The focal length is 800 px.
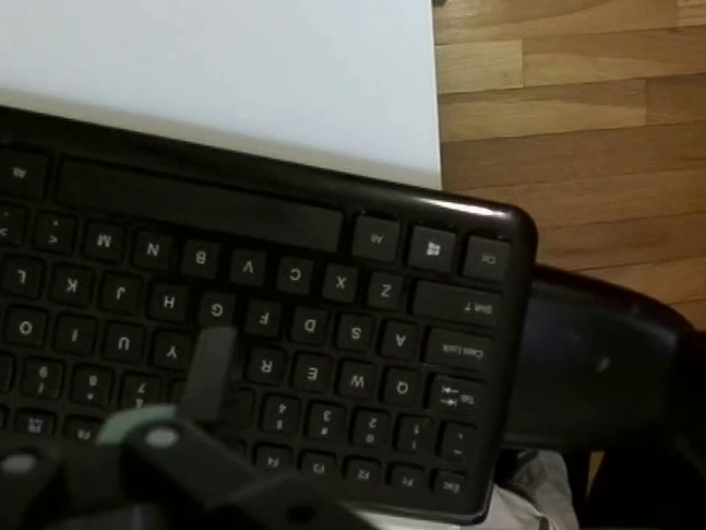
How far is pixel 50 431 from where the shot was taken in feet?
0.999

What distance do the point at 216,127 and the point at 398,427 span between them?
144mm

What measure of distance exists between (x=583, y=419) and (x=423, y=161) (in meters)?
0.187

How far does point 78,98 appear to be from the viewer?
1.023 feet

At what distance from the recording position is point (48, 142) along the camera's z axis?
0.983 ft

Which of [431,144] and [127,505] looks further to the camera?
[431,144]

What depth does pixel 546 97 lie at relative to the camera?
1.100m

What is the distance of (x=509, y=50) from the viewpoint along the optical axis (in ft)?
3.548

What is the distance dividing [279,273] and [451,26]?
82.7 centimetres

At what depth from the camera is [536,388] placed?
0.428m

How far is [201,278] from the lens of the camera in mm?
312

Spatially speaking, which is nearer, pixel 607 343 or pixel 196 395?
pixel 196 395

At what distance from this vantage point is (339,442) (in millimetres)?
330

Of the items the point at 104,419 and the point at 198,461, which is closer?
the point at 198,461

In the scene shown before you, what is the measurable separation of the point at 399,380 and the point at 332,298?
44 mm

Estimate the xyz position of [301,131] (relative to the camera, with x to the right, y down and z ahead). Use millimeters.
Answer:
(-21, -55, 329)

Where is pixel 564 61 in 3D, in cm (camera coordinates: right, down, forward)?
(28.1, -27.1, 109.7)
